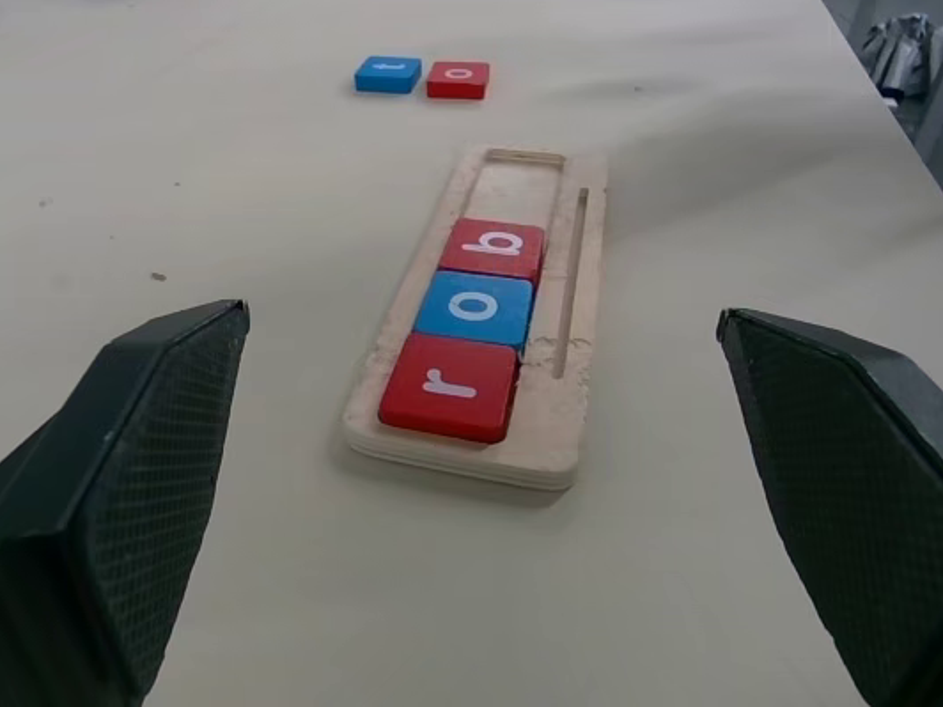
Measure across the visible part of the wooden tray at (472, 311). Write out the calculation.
Actual size ~ 6.4 cm
Endpoints: (393, 302), (594, 325)
Size in pixels = sqrt((594 - 393)**2 + (325 - 302)**2) = 202 px
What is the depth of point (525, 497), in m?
0.179
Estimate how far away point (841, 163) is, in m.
0.315
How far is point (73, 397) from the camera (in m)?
0.068
